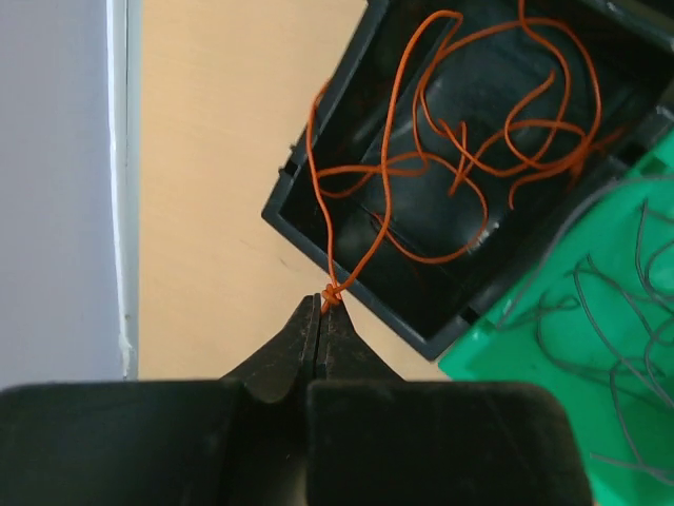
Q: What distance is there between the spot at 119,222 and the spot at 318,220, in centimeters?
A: About 27.2 cm apart.
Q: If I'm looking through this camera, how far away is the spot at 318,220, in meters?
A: That's 0.227 m.
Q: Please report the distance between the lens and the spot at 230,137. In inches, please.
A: It's roughly 12.3 in from the lens.
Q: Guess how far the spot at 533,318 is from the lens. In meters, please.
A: 0.249 m from the camera.
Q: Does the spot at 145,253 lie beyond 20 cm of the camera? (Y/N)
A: Y
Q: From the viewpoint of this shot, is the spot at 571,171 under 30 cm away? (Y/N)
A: Y
